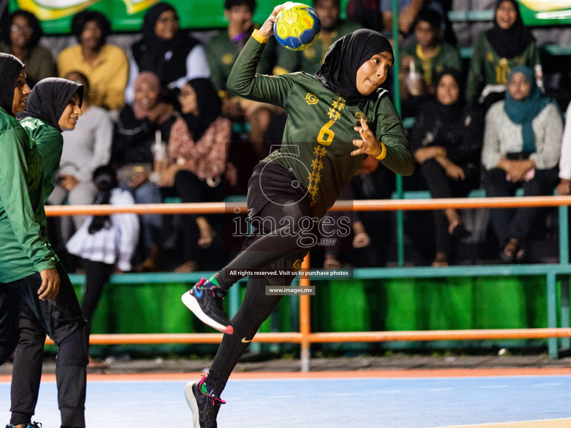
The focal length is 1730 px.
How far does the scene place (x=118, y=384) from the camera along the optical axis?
13.1 metres

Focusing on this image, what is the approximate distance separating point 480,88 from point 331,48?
749 centimetres

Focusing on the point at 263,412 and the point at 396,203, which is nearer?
the point at 263,412

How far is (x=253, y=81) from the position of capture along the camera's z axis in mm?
9135

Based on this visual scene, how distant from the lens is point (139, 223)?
53.6 ft

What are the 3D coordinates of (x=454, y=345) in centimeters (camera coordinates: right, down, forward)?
(153, 119, 1567)

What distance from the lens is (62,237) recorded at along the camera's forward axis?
1658 cm

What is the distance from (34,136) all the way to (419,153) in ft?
26.2

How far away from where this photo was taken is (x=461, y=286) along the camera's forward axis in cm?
1558

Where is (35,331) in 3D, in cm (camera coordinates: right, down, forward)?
(-128, 61, 889)

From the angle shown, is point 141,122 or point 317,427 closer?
point 317,427

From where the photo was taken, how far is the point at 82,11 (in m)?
17.7

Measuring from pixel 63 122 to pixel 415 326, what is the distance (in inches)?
297

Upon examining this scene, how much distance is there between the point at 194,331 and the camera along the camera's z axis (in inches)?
625

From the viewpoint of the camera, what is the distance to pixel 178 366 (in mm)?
14920

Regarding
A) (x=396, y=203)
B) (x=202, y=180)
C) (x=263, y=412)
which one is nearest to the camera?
(x=263, y=412)

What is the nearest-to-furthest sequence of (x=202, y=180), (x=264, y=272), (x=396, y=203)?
(x=264, y=272), (x=396, y=203), (x=202, y=180)

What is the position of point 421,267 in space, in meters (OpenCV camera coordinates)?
(1.21, 0.47, 15.39)

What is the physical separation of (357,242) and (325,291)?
0.55 metres

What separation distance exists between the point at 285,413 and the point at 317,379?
274cm

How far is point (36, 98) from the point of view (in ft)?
28.4

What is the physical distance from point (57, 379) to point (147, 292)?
26.0 feet

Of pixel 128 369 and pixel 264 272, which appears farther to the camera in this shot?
pixel 128 369
